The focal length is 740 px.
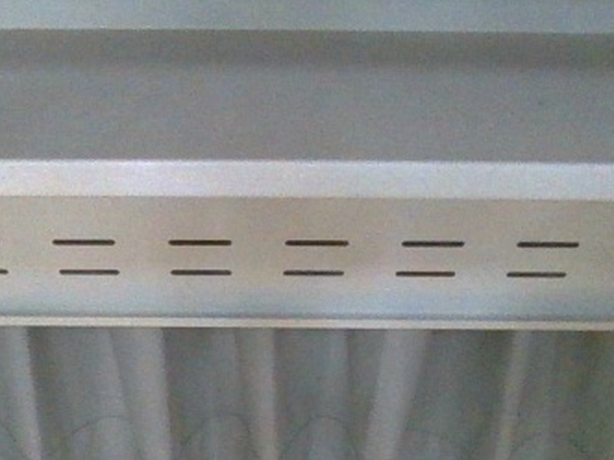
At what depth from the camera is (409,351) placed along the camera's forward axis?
0.635 meters

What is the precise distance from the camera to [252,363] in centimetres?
63.7

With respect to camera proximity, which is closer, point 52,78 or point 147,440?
point 52,78

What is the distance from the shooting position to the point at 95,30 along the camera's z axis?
559 millimetres

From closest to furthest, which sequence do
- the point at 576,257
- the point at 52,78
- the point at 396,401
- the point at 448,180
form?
1. the point at 448,180
2. the point at 52,78
3. the point at 576,257
4. the point at 396,401

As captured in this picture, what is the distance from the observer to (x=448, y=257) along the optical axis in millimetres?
561

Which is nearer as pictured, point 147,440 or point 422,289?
point 422,289

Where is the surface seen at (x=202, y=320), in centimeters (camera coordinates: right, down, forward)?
(-8.4, 7.3, 58.9)

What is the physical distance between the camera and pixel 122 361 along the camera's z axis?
2.191 feet

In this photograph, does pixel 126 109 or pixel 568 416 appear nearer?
pixel 126 109

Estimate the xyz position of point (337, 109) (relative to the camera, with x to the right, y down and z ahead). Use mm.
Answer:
(17, -69, 452)

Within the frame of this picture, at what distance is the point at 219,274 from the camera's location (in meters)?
0.566

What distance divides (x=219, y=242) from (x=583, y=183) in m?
0.251

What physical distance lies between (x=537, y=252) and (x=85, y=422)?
18.27 inches

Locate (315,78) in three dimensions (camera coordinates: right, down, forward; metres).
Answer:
(0.004, -0.096, 0.496)

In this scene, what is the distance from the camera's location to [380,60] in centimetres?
53.5

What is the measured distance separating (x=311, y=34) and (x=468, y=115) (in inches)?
6.73

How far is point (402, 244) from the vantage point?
0.556 metres

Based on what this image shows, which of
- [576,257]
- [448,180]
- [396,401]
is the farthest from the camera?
[396,401]

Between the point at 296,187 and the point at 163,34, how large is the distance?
0.776 ft

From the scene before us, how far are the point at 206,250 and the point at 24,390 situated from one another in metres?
0.252

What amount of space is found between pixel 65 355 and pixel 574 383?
0.490 metres

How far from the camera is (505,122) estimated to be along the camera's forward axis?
448mm
